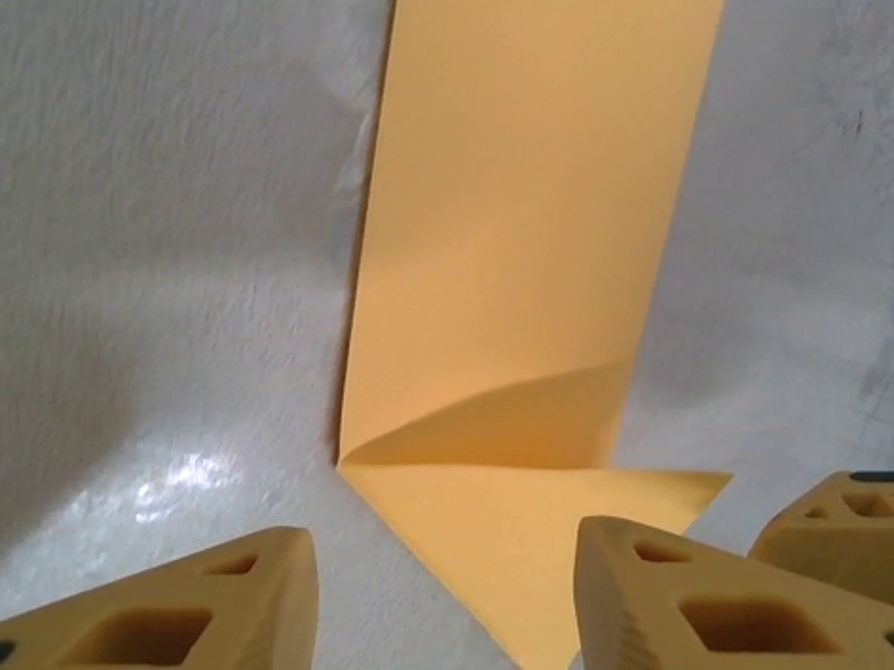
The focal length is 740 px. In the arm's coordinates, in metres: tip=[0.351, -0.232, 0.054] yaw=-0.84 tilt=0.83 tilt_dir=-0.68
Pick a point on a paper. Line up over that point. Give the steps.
Paper: pixel (551, 40)
Where the gripper would land: (272, 445)
Offset right in the image ≈ 0.065 m
Offset up in the image ≈ 0.060 m
Image right, in the arm's axes = (cos(yaw), sin(yaw)) = (cos(-0.84), sin(-0.84)) = (0.667, -0.745)
Image up, in the arm's axes = (-sin(yaw), cos(yaw)) = (0.745, 0.667)
Move = offset right · image right + offset up · image up = 0.065 · (0.667, -0.745) + 0.060 · (0.745, 0.667) = (0.088, -0.008) m
Goal = tip + move = (0.351, -0.232) + (0.088, -0.008) = (0.439, -0.240) m
Distance to move = √(0.088² + (-0.008)²) = 0.088 m
Lined up before moving (within 0.02 m)? 0.088 ≥ 0.02, so no
